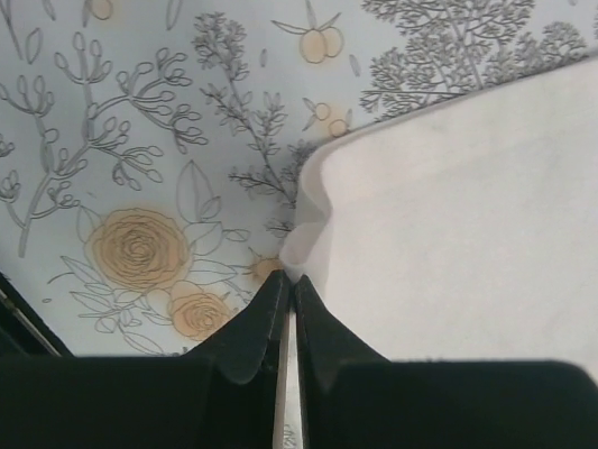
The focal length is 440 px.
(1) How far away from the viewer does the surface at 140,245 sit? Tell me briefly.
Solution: In camera coordinates, the surface at 140,245 has a depth of 0.177m.
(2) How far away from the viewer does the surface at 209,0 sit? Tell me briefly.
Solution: In camera coordinates, the surface at 209,0 has a depth of 0.142m.
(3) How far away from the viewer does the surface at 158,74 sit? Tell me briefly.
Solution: In camera coordinates, the surface at 158,74 has a depth of 0.150m.
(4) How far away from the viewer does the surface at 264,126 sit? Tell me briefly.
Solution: In camera coordinates, the surface at 264,126 has a depth of 0.162m.
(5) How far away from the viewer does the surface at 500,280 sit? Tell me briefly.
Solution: In camera coordinates, the surface at 500,280 has a depth of 0.206m.
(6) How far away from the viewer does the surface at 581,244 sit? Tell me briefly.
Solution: In camera coordinates, the surface at 581,244 has a depth of 0.204m.
